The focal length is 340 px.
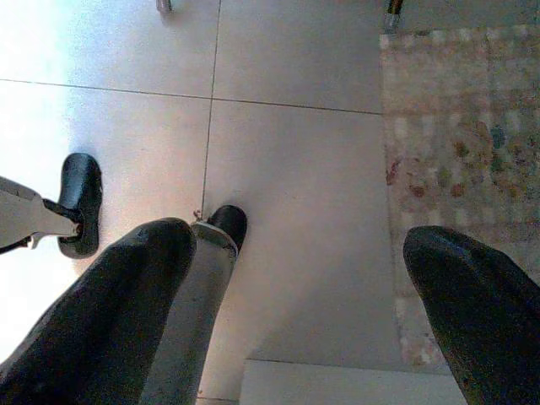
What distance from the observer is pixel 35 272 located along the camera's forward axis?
63.5 cm

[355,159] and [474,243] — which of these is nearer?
[474,243]

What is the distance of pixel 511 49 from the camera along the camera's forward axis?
0.649 metres

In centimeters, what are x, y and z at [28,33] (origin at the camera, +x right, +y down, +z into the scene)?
(-45.2, -31.0, 63.0)

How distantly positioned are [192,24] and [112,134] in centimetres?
25.3

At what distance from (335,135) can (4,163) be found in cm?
62.6

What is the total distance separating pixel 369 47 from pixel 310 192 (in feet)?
0.980

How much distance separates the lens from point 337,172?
64.1 centimetres

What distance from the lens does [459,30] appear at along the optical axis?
647 mm

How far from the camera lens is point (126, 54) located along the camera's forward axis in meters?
0.628

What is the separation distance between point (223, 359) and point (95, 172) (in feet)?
1.386

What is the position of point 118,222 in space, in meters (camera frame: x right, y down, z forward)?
(-0.284, 0.043, 0.632)

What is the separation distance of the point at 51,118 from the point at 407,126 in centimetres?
67.4

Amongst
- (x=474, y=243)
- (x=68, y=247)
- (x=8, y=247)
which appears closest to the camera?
(x=474, y=243)

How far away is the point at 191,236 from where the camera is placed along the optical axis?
10.1 centimetres

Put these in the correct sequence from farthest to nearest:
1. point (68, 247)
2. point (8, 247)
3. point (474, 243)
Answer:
point (68, 247) > point (8, 247) > point (474, 243)

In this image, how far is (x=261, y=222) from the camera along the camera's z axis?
0.635m

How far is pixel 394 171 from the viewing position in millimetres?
648

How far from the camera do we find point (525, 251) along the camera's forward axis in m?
0.654

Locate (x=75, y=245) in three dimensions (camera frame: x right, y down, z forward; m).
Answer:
(-0.345, 0.082, 0.598)

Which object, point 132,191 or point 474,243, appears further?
point 132,191

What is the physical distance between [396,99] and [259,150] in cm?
28.2
